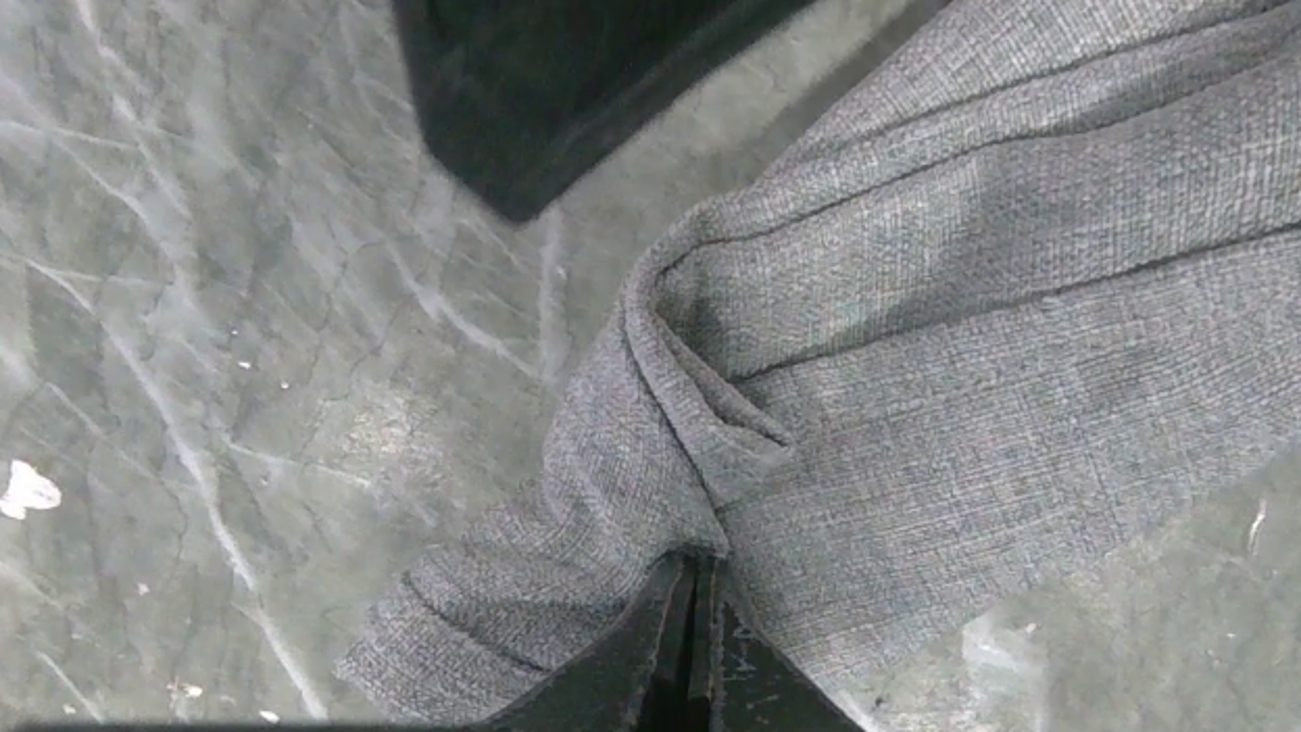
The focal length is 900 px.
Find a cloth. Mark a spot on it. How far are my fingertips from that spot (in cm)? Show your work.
Where the fingertips would meet: pixel (700, 574), depth ≈ 14.9 cm
Cloth: pixel (1197, 186), depth ≈ 13.8 cm
Forward = object depth - fingertip depth = 13.8 - 14.9 = -1.1 cm
Right of the fingertips ≈ 7.7 cm
Down from the fingertips ≈ -6.1 cm
Total distance = sqrt(forward^2 + right^2 + down^2) = sqrt((-1.1)^2 + 7.7^2 + (-6.1)^2) = 9.9 cm
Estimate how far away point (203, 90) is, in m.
0.149
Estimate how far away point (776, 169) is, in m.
0.144
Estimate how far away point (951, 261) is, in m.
0.148
